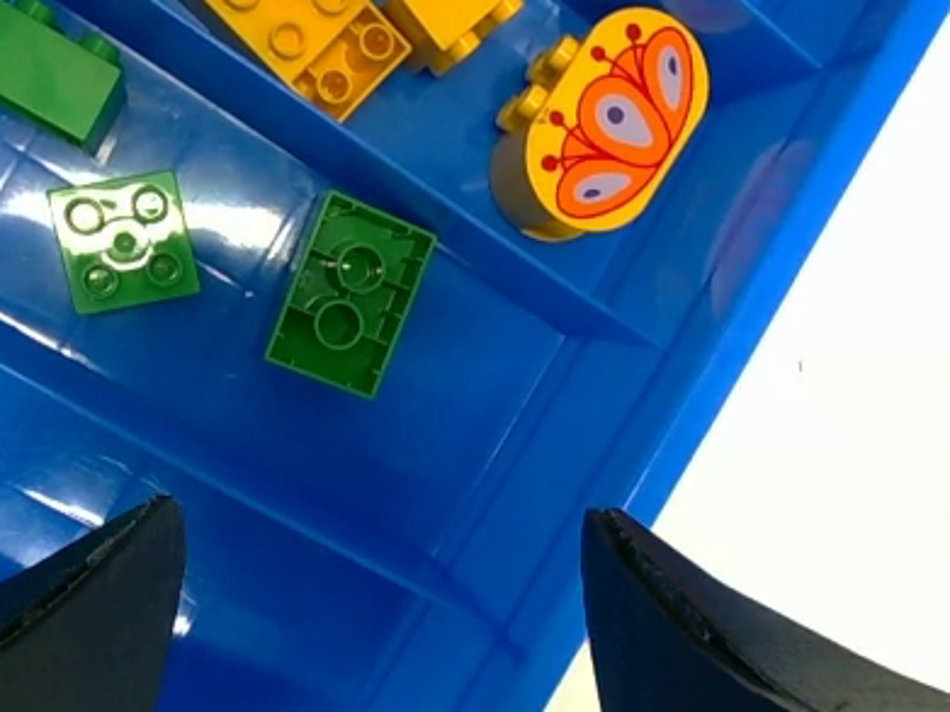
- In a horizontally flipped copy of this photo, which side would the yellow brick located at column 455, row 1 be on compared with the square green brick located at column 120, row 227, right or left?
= left
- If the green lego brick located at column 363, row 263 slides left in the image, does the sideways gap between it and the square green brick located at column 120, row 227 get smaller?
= yes
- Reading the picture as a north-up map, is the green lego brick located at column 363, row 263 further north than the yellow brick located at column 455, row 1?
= no
